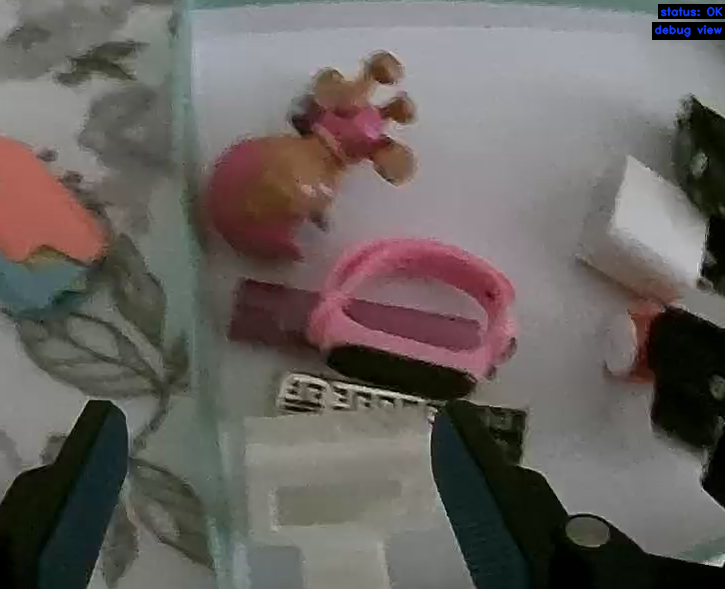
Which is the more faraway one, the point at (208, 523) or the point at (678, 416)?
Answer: point at (208, 523)
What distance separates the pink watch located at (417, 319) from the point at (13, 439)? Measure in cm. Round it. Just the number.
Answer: 14
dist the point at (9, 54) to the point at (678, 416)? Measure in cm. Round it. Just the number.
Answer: 28
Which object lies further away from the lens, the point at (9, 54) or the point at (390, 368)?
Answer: point at (9, 54)
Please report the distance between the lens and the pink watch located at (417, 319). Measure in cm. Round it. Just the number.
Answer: 20
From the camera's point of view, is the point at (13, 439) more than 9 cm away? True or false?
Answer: True
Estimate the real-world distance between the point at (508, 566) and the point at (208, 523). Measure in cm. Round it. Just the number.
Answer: 13
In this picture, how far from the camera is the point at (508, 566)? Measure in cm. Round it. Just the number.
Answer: 8
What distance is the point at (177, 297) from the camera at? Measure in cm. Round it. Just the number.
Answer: 20
